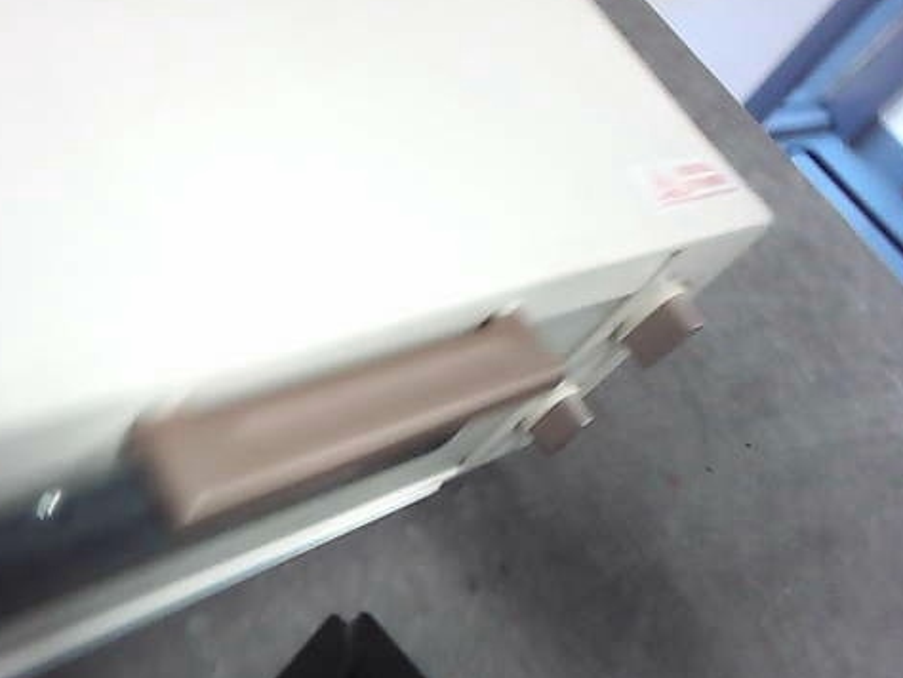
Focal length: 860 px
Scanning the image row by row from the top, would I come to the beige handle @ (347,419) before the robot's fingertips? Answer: yes
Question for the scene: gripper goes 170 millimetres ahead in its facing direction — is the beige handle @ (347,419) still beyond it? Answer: no
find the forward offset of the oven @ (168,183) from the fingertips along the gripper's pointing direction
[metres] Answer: 0.12 metres
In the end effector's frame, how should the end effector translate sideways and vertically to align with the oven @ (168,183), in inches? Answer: 2 inches to the left and 2 inches up
